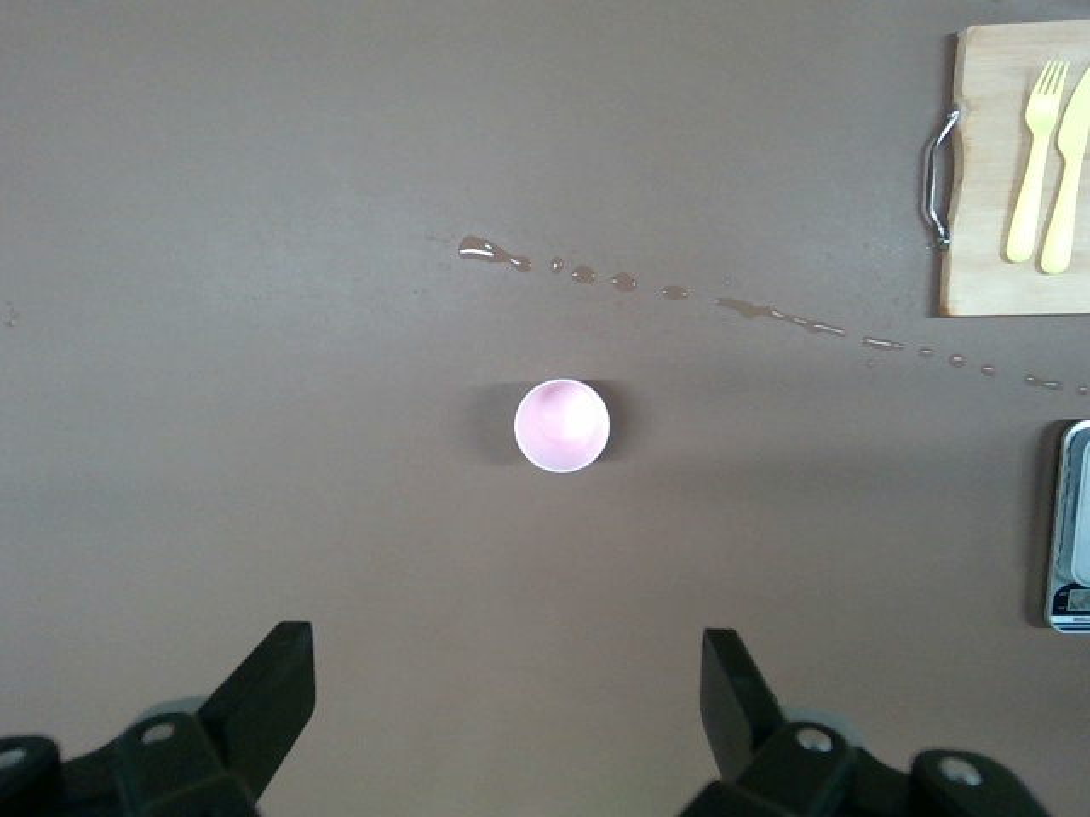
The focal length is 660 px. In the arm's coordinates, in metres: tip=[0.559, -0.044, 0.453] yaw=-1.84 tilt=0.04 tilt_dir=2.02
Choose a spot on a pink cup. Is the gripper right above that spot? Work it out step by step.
Pink cup: at (562, 421)
Going straight down, the gripper lands at: (553, 428)
Offset right in the picture ≈ 0.009 m
Offset up in the picture ≈ 0.007 m
Picture right, in the arm's axes = (cos(yaw), sin(yaw)) = (cos(-1.84), sin(-1.84)) = (-0.266, -0.964)
Picture up, in the arm's axes = (-sin(yaw), cos(yaw)) = (0.964, -0.266)
Move = offset right × picture right + offset up × picture up = 0.009 × (-0.266, -0.964) + 0.007 × (0.964, -0.266) = (0.004, -0.011) m
Goal = tip + move = (0.559, -0.044) + (0.004, -0.011) = (0.563, -0.055) m
Distance to move = √(0.004² + (-0.011)²) = 0.012 m
Lined up (within 0.02 m)? 0.012 < 0.02, so yes
